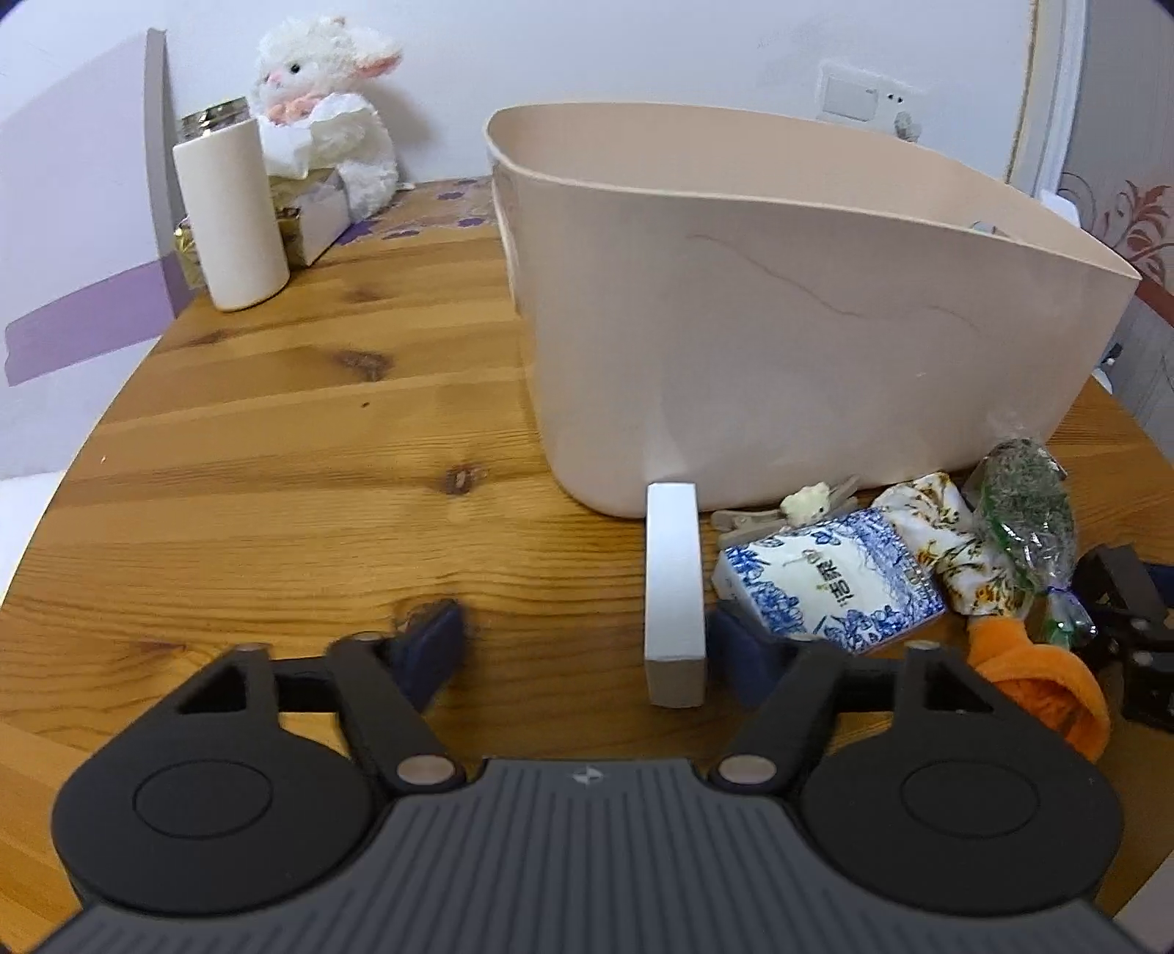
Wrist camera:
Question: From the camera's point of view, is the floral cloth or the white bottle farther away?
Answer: Probably the white bottle.

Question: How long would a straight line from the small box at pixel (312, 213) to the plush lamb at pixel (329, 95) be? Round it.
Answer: It comes to 6 inches.

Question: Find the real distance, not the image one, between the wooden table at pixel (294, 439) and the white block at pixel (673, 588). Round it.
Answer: Around 7 inches, point to point.

